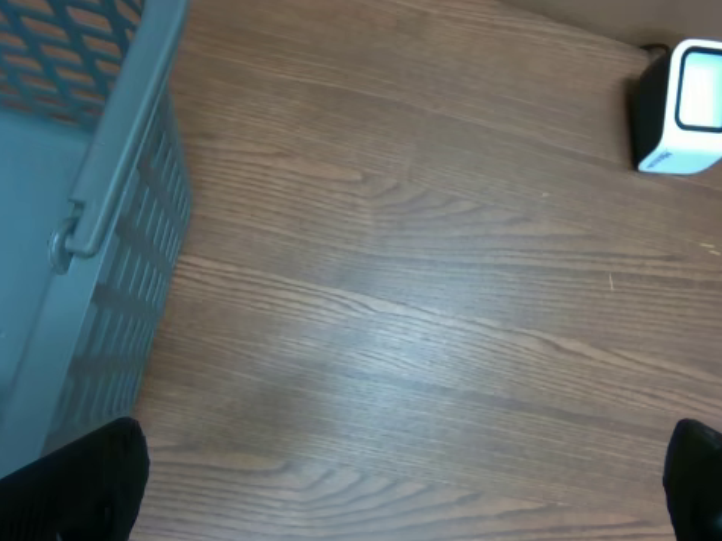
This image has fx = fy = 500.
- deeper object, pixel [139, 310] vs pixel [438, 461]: pixel [438, 461]
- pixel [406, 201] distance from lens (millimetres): 509
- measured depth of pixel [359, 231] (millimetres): 497
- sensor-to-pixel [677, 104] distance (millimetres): 489
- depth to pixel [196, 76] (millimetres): 509
